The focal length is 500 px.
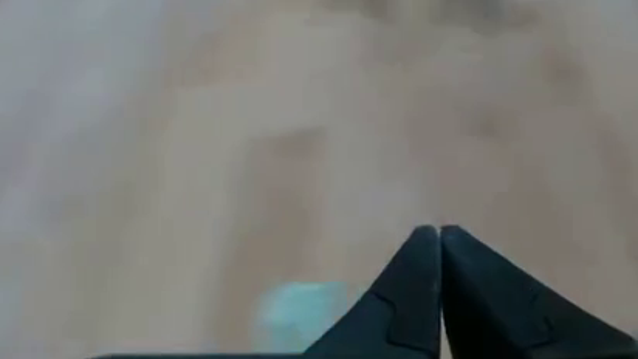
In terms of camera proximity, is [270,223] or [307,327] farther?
[270,223]

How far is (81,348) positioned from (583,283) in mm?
224

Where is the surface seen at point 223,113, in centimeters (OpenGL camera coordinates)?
(-5.7, 4.1, -31.5)

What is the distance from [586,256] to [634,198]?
0.038m

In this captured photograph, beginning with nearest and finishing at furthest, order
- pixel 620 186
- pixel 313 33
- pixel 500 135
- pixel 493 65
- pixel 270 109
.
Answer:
pixel 620 186
pixel 500 135
pixel 493 65
pixel 270 109
pixel 313 33

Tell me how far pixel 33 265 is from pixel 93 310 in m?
0.052

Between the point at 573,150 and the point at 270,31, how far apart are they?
0.218 meters

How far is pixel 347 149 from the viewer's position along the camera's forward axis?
27.3 centimetres

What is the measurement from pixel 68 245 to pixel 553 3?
316 millimetres

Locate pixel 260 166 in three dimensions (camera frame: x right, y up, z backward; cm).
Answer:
(-3.1, 0.8, -28.2)

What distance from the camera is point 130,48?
0.381 meters

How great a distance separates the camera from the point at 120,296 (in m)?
0.257

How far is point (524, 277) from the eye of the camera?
0.248 feet

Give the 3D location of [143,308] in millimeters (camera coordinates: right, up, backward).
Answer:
(-81, -60, -250)

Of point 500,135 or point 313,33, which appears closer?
point 500,135

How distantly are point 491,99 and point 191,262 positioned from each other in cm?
17.8

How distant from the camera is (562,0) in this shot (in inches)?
11.71

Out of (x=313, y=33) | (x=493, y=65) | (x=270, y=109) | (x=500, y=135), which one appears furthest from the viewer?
(x=313, y=33)

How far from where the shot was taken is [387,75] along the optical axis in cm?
29.8

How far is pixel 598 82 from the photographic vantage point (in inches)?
9.97

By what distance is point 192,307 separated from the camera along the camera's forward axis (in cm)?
24.3

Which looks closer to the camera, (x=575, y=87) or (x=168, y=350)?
(x=168, y=350)

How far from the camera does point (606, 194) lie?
217 mm
